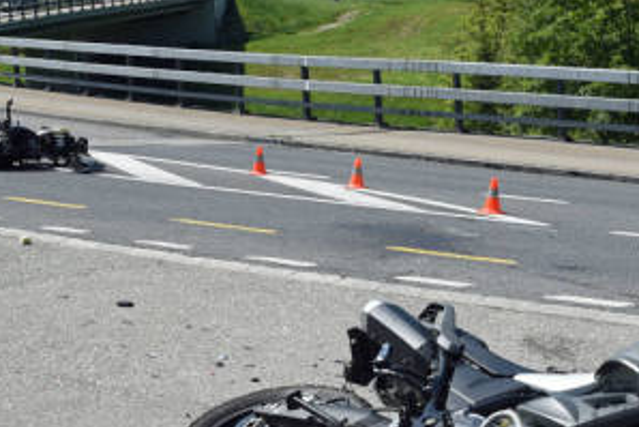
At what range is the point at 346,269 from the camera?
12.4 m

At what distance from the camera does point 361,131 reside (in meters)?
24.3

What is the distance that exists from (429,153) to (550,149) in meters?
1.93

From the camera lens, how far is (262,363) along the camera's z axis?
348 inches

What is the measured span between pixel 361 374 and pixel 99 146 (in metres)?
16.7

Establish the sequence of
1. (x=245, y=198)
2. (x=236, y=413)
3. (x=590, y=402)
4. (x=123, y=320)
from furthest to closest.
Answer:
(x=245, y=198), (x=123, y=320), (x=236, y=413), (x=590, y=402)

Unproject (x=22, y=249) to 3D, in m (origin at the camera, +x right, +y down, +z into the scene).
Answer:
(-2.84, 0.35, 13.09)

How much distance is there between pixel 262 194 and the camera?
17255 millimetres

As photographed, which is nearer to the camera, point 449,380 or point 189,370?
point 449,380

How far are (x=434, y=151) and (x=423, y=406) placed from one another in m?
16.2

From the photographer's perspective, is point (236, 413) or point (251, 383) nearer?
point (236, 413)

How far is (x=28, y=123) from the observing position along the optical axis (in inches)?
1013

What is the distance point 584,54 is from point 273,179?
46.3 metres

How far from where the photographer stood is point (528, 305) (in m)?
10.8

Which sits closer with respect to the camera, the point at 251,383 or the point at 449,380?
the point at 449,380

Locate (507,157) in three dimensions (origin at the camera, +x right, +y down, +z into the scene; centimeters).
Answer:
(282, -83, 2060)

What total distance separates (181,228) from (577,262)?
4.31 m

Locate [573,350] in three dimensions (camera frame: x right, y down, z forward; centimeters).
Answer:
(175, 94, 935)

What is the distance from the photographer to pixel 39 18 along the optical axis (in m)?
62.1

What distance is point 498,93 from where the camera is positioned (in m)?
23.7

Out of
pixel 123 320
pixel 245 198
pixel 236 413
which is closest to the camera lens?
pixel 236 413

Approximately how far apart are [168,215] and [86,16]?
53314mm

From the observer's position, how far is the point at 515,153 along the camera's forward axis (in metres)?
21.0
